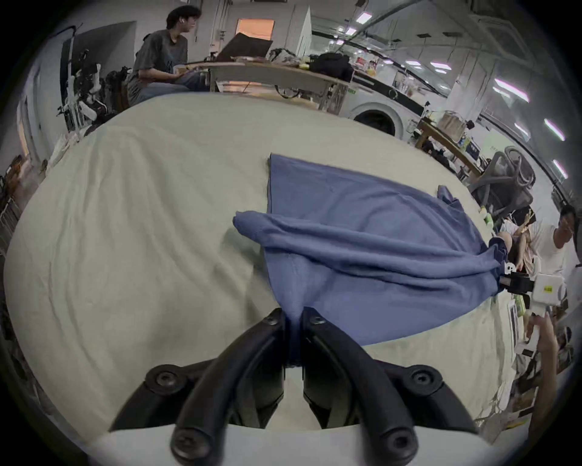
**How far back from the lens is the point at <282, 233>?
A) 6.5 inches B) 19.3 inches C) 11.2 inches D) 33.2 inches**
A

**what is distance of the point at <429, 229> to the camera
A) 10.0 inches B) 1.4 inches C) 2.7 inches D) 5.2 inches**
A

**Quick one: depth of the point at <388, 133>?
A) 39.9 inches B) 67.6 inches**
A

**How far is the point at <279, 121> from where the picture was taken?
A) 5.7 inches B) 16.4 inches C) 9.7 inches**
B

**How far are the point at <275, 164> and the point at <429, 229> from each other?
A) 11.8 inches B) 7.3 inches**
A

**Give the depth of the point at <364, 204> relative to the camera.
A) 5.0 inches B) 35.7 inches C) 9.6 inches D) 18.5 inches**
C

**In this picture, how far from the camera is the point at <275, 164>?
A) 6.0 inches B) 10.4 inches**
B

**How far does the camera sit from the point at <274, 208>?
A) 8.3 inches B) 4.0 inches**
A

